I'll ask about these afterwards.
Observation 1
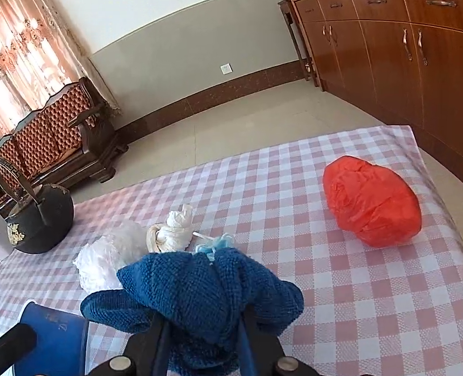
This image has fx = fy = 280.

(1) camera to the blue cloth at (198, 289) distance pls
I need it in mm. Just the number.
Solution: 99
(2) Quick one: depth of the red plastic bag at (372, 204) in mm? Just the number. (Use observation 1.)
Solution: 166
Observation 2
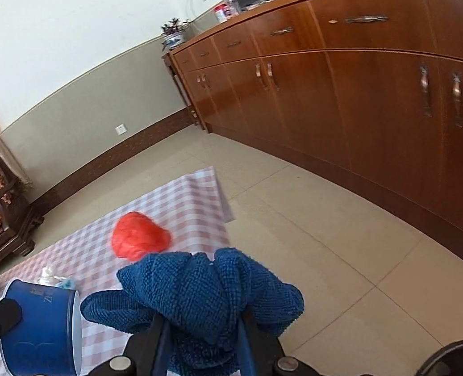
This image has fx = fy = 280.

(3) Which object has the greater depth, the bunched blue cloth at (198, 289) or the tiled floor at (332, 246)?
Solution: tiled floor
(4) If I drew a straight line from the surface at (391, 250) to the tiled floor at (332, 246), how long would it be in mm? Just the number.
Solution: 200
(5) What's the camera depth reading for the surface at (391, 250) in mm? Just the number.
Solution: 742
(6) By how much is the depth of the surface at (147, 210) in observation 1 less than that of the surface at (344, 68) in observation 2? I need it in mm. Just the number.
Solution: 359
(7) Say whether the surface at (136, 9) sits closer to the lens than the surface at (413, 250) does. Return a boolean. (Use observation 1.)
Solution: False
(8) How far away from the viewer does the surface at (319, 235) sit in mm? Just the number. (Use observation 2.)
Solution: 901
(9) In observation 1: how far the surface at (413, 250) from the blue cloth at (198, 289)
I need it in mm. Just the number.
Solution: 176
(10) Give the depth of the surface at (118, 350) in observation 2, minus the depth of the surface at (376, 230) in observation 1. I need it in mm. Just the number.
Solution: 55
